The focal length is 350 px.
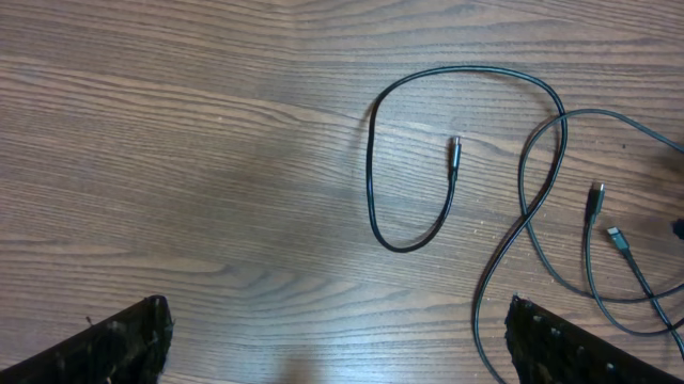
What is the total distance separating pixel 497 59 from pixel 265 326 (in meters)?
0.35

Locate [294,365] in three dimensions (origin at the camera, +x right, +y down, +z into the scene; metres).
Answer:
(-0.049, 0.176, 0.351)

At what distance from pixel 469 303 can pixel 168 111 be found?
0.35 m

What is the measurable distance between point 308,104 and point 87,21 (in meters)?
0.21

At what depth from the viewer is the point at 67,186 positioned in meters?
0.33

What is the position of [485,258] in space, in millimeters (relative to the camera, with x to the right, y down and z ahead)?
(143, 67, 348)

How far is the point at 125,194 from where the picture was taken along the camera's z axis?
0.33 meters

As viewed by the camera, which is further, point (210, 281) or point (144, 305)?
point (210, 281)

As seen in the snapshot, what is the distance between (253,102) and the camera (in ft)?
1.07

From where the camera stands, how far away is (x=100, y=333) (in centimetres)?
7.0

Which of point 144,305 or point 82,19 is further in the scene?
point 82,19

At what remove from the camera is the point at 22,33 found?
31.3 centimetres

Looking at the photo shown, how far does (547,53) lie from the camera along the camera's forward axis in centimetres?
33.1

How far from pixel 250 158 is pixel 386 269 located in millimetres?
171

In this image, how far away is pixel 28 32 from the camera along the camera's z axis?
0.31 m

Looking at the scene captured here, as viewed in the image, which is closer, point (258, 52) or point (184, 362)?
point (258, 52)

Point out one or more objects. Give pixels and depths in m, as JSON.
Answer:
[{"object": "metal-tipped plug", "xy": [455, 149], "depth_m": 0.333}]

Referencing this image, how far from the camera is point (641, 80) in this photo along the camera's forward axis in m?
0.34
